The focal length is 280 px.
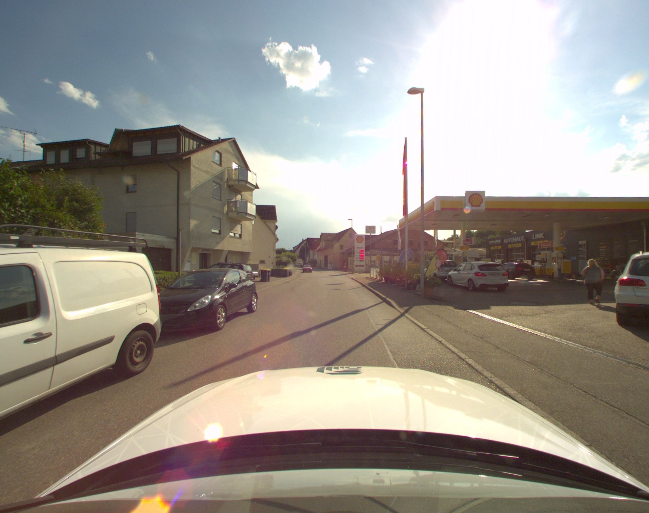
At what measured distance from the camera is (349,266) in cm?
6199

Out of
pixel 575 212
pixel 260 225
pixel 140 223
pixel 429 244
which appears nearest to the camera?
pixel 575 212

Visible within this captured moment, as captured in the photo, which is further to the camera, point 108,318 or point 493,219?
point 493,219

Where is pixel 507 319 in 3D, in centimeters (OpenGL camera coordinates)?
(481, -163, -702)

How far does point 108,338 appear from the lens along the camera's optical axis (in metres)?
3.48

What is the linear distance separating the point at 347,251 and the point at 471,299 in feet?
188

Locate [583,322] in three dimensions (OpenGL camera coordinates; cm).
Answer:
(625, -156, -636)

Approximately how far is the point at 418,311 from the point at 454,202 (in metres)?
11.0

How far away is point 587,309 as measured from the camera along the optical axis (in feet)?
25.9

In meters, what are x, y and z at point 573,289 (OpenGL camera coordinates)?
(13.28, -1.76, -14.12)

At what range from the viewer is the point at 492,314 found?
761cm

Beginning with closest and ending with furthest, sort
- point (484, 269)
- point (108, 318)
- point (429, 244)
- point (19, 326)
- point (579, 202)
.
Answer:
point (19, 326) < point (108, 318) < point (484, 269) < point (579, 202) < point (429, 244)

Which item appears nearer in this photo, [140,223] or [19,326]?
[19,326]

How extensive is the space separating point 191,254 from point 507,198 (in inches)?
868

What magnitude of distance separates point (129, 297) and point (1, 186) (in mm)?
4624

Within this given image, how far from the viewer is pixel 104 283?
3603mm

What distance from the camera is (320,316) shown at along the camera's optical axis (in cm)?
817

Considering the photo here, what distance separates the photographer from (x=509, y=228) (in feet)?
83.3

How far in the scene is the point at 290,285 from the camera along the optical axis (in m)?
20.7

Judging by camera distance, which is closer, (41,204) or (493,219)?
(41,204)

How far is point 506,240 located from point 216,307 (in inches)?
1529

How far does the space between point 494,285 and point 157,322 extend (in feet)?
47.4

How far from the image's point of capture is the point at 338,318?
781 centimetres
